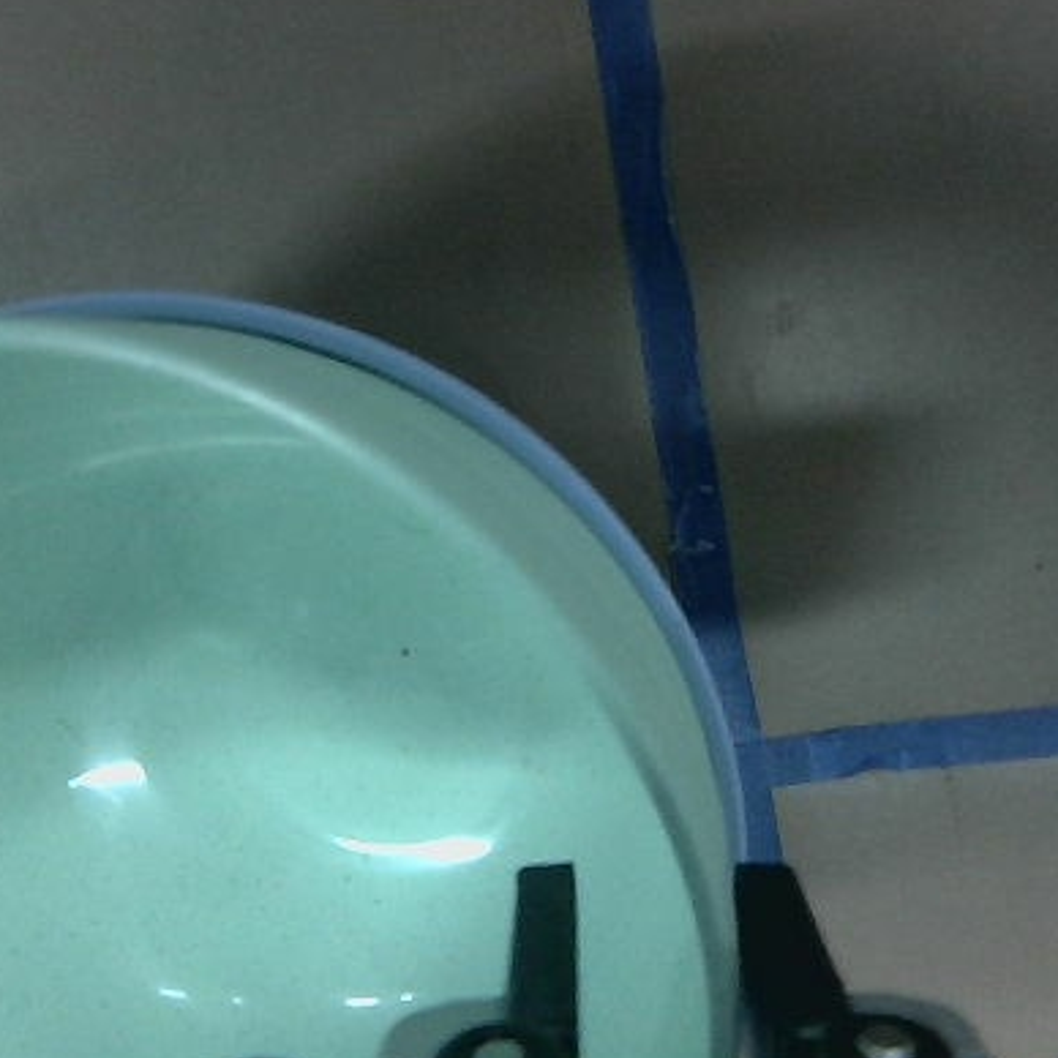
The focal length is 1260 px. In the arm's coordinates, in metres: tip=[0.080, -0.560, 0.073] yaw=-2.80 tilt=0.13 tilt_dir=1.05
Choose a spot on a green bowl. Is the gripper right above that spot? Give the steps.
Green bowl: at (151, 677)
Going straight down, the gripper lands at: (659, 811)
Gap right in the picture ~ -0.090 m
Gap up in the picture ~ 0.014 m
Picture right, in the arm's axes = (cos(yaw), sin(yaw)) = (cos(-2.80), sin(-2.80)) = (-0.942, -0.335)
Picture up, in the arm's axes = (-sin(yaw), cos(yaw)) = (0.335, -0.942)
Move = gap right * picture right + gap up * picture up = -0.090 * (-0.942, -0.335) + 0.014 * (0.335, -0.942) = (0.089, 0.017) m
Goal = tip + move = (0.080, -0.560) + (0.089, 0.017) = (0.169, -0.543) m
Length of the move = sqrt(0.089**2 + 0.017**2) = 0.091 m
Lined up (within 0.02 m)? 0.091 >= 0.02, so no
